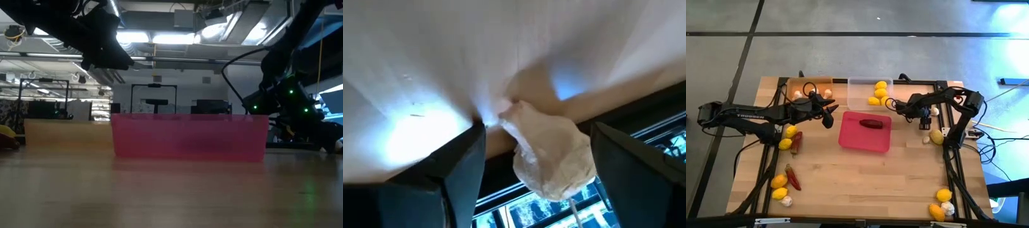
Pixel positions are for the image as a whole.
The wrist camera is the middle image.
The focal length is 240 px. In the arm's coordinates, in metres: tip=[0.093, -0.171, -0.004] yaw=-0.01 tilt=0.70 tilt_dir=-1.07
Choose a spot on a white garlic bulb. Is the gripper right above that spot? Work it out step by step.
White garlic bulb: at (550, 156)
Going straight down, the gripper lands at: (535, 135)
Error right in the picture ≈ 0.002 m
Error up in the picture ≈ 0.000 m
Picture right, in the arm's axes = (cos(yaw), sin(yaw)) = (cos(-0.01), sin(-0.01)) = (1.000, -0.010)
Picture up, in the arm's axes = (-sin(yaw), cos(yaw)) = (0.010, 1.000)
Move = error right · picture right + error up · picture up = 0.002 · (1.000, -0.010) + 0.000 · (0.010, 1.000) = (0.002, 0.000) m
New position = tip + move = (0.093, -0.171) + (0.002, 0.000) = (0.095, -0.171) m
Length of the move = √(0.002² + 0.000²) = 0.002 m
Lined up (within 0.02 m)? 0.002 < 0.02, so yes
